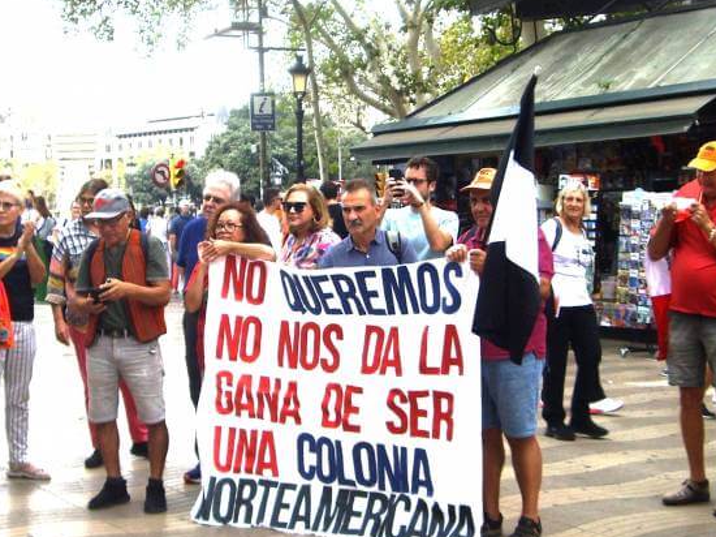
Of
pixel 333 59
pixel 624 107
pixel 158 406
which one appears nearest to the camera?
pixel 158 406

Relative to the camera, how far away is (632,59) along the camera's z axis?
15810 millimetres

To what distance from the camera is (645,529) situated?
251 inches

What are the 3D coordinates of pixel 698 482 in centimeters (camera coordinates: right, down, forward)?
(188, 119, 683)

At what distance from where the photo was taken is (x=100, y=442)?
7.08 m

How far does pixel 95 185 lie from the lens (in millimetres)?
8666

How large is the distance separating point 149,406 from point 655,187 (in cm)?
967

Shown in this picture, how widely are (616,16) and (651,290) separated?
982 centimetres

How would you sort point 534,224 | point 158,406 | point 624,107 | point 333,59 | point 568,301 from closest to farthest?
point 534,224
point 158,406
point 568,301
point 624,107
point 333,59

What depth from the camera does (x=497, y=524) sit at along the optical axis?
6.32m

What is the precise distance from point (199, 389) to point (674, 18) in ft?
34.6

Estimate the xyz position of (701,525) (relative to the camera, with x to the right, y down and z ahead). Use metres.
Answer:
(1.79, 1.34, 6.44)

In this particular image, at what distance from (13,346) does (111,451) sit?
1275mm

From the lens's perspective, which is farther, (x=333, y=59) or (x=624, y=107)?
(x=333, y=59)

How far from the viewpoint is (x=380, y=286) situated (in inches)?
247

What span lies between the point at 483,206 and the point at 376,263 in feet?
2.11

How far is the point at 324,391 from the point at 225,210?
1.27 metres

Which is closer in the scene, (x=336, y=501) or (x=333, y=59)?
(x=336, y=501)

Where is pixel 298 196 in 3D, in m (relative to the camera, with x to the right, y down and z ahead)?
(-0.34, -0.41, 7.04)

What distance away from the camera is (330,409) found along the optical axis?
20.9 feet

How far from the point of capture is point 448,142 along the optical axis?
54.3ft

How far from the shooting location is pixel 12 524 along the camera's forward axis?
6.67 m

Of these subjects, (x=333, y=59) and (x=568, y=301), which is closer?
(x=568, y=301)
